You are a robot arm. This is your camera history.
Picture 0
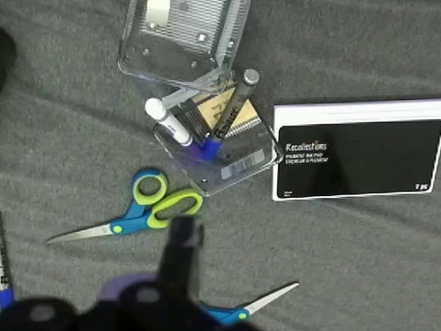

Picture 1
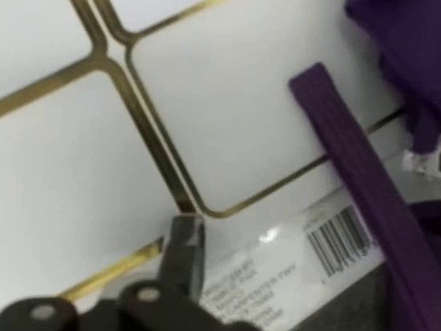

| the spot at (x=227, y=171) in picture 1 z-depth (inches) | 6.5 |
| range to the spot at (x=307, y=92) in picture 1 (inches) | 6.4 |
